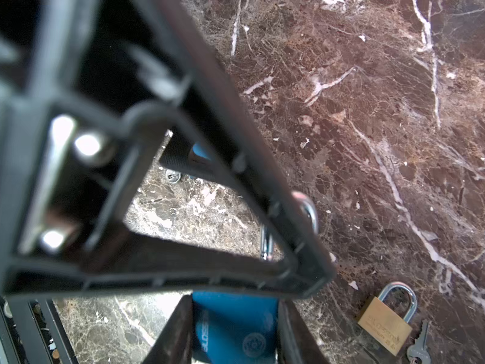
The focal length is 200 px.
Tell me: right or left, which way does the padlock have to move to be centred across the width of the photo?
=> left
Which side of the image should the small silver key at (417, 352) move toward to become horizontally centred?
=> left
